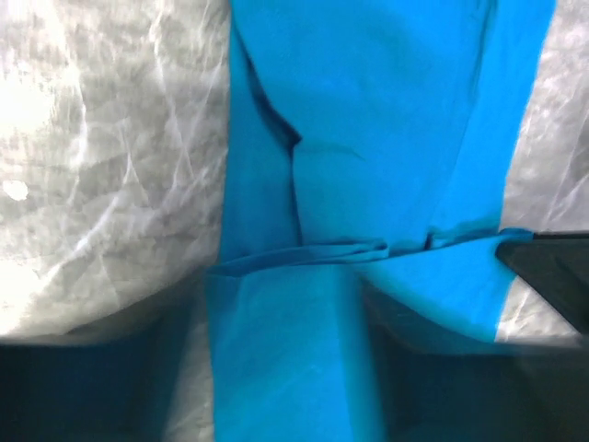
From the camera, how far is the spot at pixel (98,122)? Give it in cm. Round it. 15 centimetres
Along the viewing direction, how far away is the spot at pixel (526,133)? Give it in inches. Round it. 11 inches
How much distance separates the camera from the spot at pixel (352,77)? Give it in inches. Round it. 7 inches
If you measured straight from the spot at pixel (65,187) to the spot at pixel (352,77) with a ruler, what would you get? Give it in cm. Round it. 14 centimetres
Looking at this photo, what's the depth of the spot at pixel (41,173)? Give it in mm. 140 millimetres
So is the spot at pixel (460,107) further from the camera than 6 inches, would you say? yes
